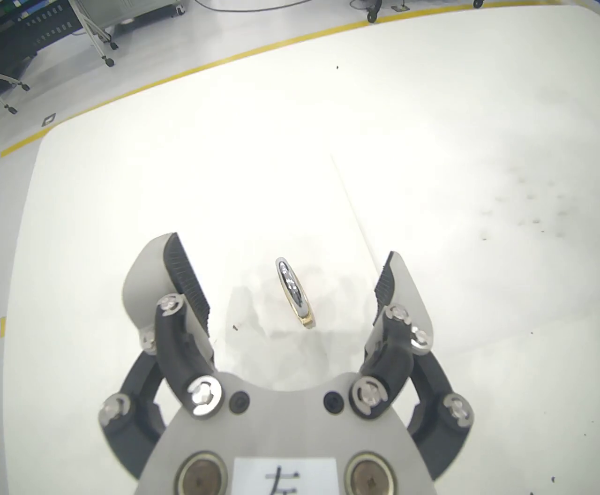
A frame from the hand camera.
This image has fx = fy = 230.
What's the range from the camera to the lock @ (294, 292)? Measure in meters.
Around 0.157 m.
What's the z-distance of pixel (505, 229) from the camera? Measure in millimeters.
Its depth is about 178 mm.
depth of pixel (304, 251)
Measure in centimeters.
Somewhere near 19.0 cm.
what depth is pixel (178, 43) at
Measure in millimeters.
1790 mm.
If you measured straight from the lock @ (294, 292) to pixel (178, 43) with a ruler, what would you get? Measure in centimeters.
The distance is about 260.3 cm.
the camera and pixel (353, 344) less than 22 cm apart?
yes
